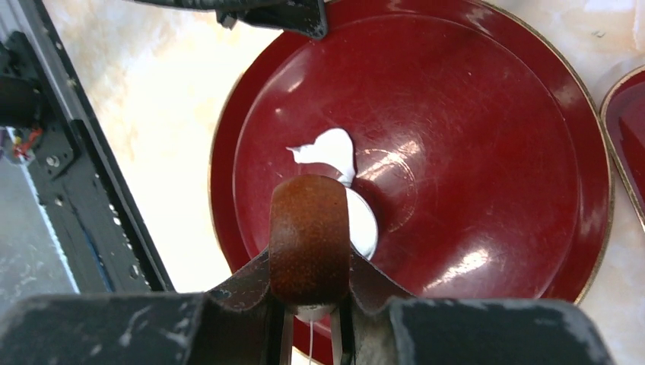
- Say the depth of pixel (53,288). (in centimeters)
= 45
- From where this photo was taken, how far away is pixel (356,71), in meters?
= 0.27
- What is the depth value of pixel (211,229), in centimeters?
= 35
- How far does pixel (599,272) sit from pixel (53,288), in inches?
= 24
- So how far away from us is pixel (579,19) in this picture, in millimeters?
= 214
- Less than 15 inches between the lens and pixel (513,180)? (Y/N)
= Y
